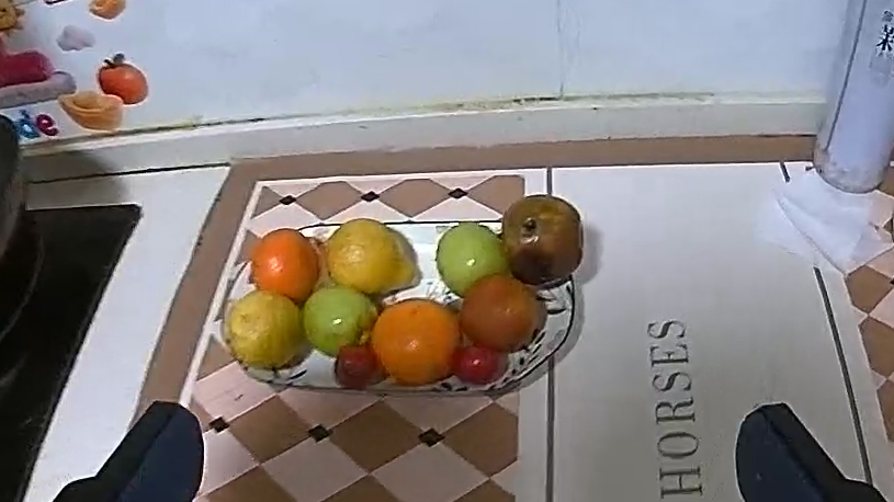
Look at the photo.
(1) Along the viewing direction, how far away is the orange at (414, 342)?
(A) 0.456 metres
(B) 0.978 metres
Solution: A
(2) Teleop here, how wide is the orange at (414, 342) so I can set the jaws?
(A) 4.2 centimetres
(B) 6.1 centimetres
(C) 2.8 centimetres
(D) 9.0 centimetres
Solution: B
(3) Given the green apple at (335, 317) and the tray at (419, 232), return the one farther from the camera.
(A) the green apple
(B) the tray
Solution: B
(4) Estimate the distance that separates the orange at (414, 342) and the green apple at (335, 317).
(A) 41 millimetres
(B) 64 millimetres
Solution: B
